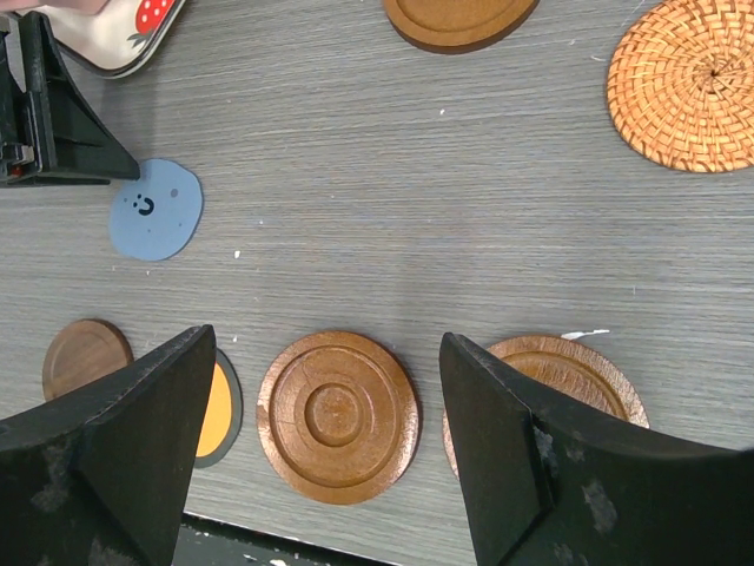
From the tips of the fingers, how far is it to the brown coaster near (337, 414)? 194 millimetres
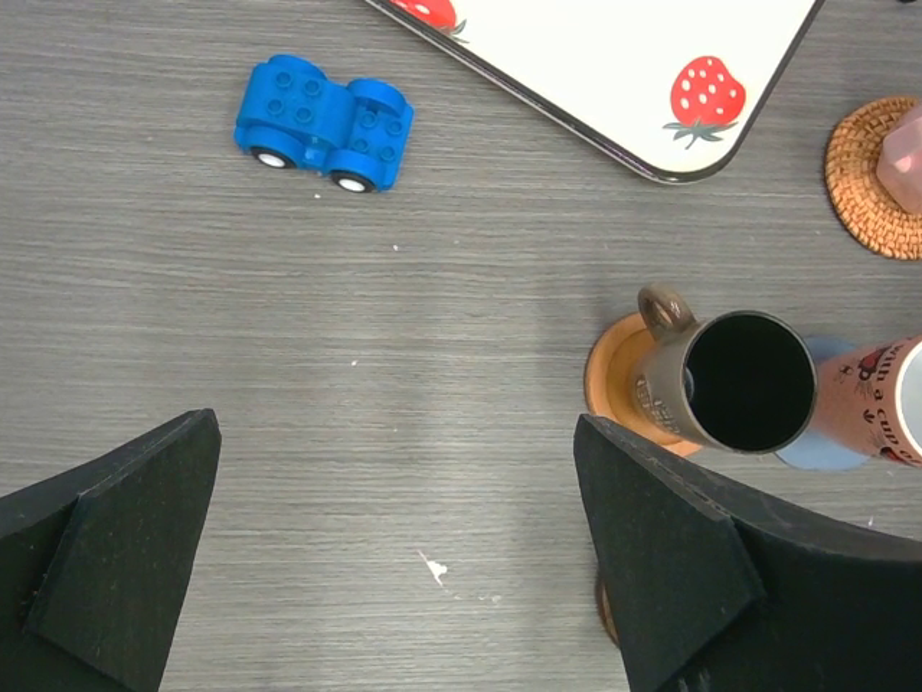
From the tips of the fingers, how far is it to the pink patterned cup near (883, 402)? 275 millimetres
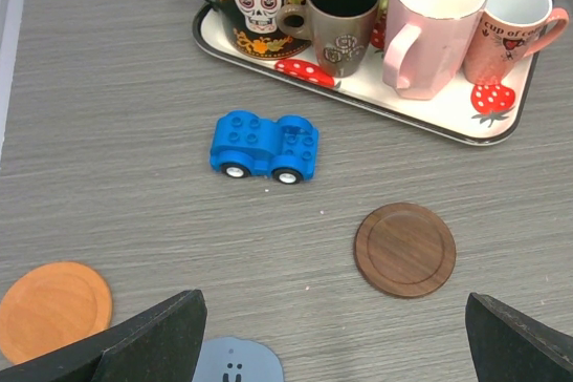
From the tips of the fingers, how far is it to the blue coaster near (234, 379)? 237 millimetres
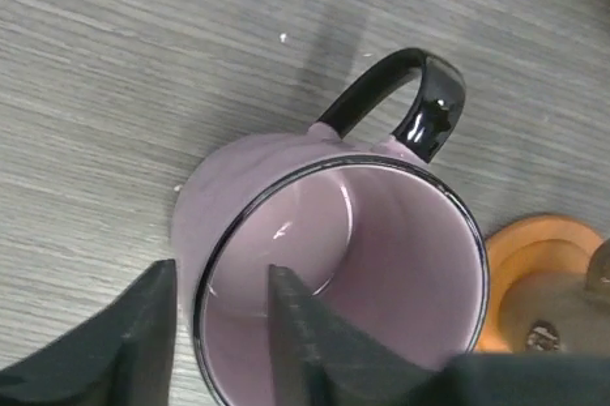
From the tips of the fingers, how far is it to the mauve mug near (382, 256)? 91 millimetres
